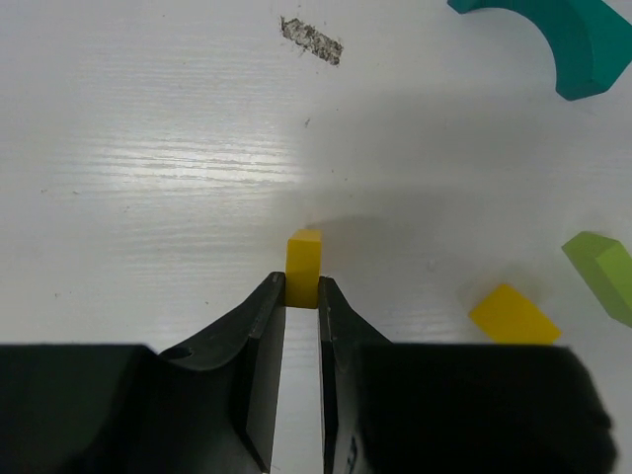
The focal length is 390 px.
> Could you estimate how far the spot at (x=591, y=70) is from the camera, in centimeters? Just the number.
15.8
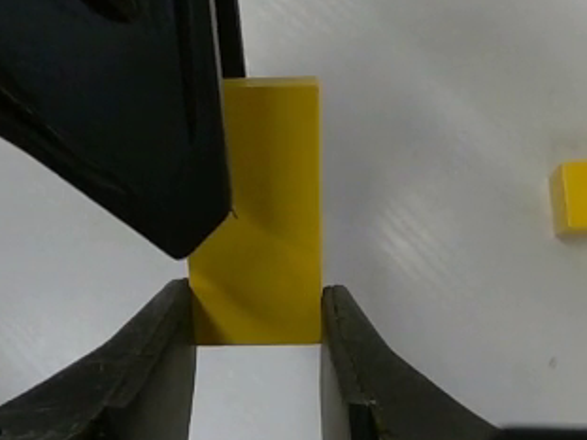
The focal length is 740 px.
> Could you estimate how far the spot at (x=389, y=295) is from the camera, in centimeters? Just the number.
30.4
